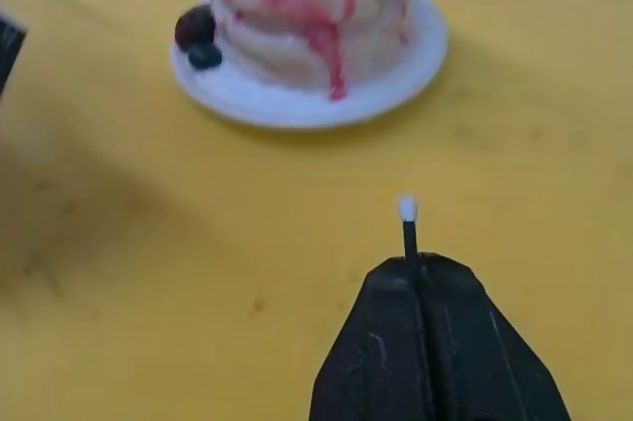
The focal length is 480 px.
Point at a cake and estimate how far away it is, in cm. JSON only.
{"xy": [311, 0], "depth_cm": 16.4}
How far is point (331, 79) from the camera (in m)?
0.185
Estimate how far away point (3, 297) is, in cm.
15.0
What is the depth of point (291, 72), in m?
0.185
